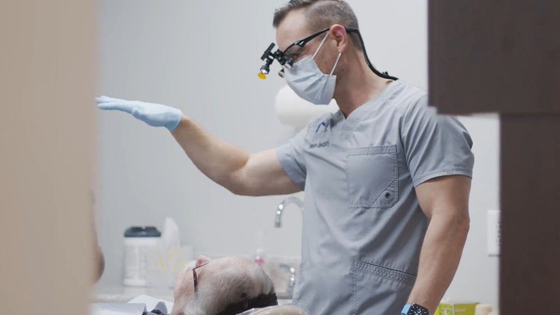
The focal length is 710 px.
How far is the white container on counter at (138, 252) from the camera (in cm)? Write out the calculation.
Endpoints: (140, 225), (139, 286)
Actual size ≈ 27.4 cm
Size in pixels = √((140 − 139)² + (286 − 225)²) = 61 px
Depth = focal length × actual size / size in pixels = 710 × 27.4 / 61 = 318.9 cm
